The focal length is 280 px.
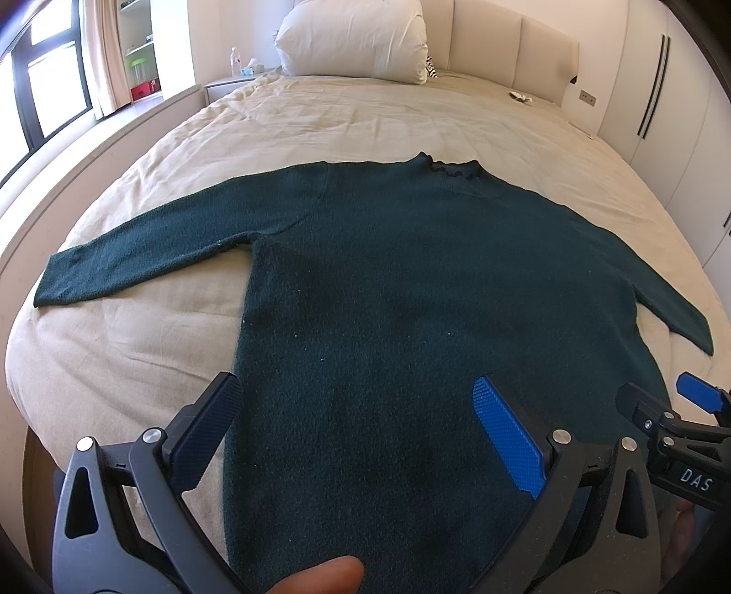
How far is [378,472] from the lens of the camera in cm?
19.1

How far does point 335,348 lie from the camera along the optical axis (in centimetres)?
25.3

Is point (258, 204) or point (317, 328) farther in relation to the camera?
point (258, 204)

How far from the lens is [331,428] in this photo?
210 millimetres

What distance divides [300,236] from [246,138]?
1.204ft

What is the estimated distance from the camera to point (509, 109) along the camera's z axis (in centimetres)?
88.4

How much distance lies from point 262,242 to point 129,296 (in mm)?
189

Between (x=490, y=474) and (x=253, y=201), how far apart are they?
0.434 metres

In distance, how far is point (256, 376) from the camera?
0.232 meters

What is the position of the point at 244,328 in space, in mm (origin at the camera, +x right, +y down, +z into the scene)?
(-110, 31, 259)

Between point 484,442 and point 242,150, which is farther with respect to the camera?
point 242,150

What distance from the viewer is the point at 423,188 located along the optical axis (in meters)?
0.411

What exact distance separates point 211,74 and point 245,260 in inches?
73.75

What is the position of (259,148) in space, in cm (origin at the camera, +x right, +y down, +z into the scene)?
(-19.4, -29.4, 48.3)

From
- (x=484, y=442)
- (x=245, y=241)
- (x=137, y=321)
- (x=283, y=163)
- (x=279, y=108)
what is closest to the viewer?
(x=484, y=442)

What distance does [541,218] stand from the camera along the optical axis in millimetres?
390

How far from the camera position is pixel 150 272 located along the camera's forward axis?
0.283 m
